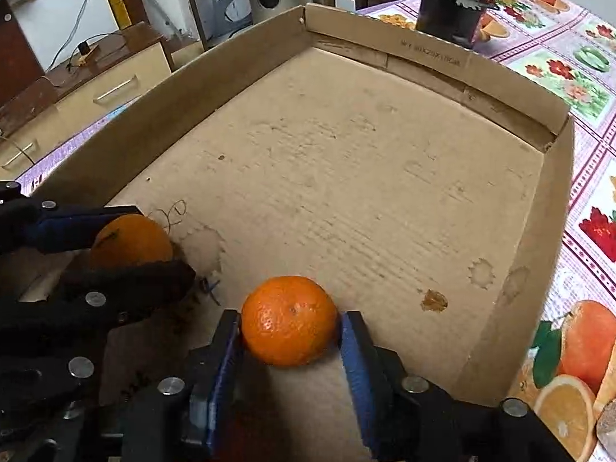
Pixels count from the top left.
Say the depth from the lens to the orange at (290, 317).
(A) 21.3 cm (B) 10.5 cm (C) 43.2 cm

B

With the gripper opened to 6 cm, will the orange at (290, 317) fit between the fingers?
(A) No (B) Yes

B

